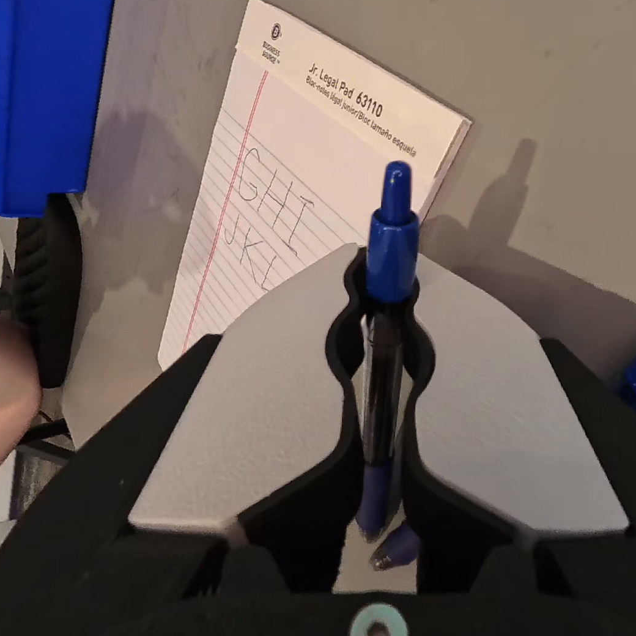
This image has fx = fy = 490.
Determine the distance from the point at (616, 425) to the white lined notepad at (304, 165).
5.9 inches

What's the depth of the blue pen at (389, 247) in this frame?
3.8 inches

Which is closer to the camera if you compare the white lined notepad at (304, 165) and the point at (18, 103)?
the white lined notepad at (304, 165)

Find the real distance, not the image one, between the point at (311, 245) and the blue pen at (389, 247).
3.9 inches

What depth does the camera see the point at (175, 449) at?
3.0 inches

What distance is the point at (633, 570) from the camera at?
2.2 inches

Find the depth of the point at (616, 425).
2.8 inches

